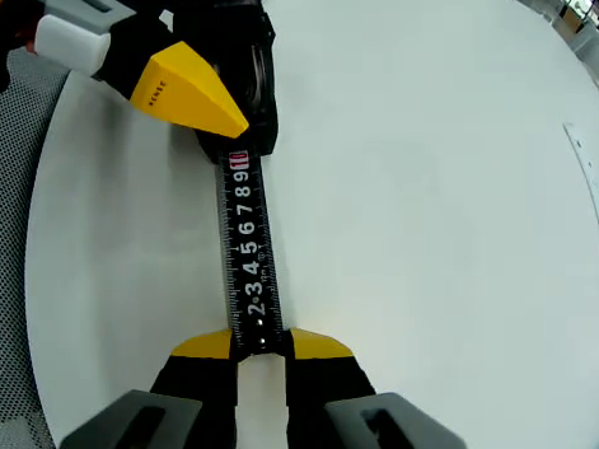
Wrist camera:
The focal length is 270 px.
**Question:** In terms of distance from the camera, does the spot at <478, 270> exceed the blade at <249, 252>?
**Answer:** yes

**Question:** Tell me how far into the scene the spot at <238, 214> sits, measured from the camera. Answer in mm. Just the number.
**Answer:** 127

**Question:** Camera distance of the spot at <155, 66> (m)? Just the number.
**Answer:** 0.072

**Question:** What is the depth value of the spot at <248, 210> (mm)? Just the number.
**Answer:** 127

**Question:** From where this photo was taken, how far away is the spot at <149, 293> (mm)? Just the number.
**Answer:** 128

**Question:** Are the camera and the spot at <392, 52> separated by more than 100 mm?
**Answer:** yes

